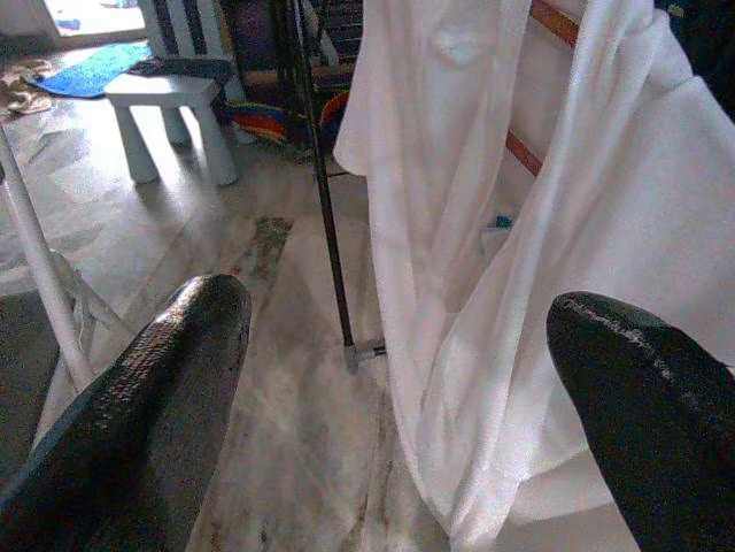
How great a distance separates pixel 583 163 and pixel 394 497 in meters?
0.716

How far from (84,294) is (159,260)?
2.103 feet

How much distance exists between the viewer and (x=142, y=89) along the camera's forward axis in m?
1.209

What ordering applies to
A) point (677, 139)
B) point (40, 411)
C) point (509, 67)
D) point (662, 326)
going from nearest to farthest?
point (662, 326) → point (677, 139) → point (509, 67) → point (40, 411)

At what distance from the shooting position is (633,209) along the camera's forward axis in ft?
0.663

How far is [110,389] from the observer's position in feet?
0.203

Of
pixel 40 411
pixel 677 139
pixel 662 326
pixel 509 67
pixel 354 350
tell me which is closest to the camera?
pixel 662 326

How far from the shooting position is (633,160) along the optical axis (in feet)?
0.656

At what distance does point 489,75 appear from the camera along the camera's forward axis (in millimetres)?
297

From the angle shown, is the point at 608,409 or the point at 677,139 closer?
the point at 608,409

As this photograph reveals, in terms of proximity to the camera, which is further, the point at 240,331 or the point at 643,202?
the point at 643,202

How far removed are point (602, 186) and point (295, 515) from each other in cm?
74.4

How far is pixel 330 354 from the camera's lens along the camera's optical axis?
3.201 feet

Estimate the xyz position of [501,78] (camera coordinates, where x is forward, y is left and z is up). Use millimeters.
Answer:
(272, -76, 116)

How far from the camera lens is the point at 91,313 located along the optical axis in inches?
22.84

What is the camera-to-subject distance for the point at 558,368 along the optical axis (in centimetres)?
10.0

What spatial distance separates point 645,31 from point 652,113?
0.032 m

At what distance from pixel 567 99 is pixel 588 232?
0.203 ft

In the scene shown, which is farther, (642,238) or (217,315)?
(642,238)

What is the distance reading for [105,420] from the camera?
5.8cm

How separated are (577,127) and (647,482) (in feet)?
0.607

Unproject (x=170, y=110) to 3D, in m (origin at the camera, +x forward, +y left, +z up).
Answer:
(1.484, 0.644, 0.529)

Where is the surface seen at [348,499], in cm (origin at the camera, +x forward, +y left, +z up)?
(78.7, 4.0, -37.6)
